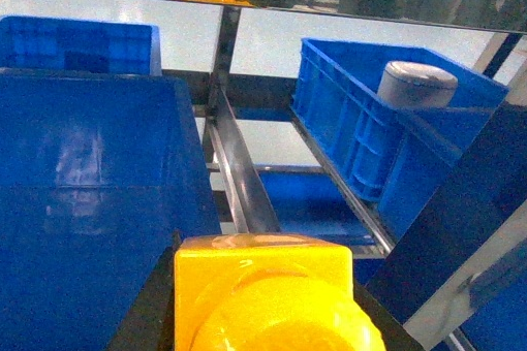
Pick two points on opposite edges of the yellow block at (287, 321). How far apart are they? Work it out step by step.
Real size ≈ 3.0 cm
Endpoints: (175, 321), (371, 321)
Apparent size = 371 - 175 = 196 px
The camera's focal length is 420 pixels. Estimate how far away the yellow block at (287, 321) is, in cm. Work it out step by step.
Distance = focal length × real size / apparent size = 420 × 3.0 / 196 = 6.4 cm
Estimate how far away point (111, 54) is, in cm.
93.1
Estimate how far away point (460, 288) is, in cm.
21.6
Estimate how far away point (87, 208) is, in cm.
56.8
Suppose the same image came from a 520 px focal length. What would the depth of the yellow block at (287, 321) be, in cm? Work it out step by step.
Distance = focal length × real size / apparent size = 520 × 3.0 / 196 = 8.0 cm
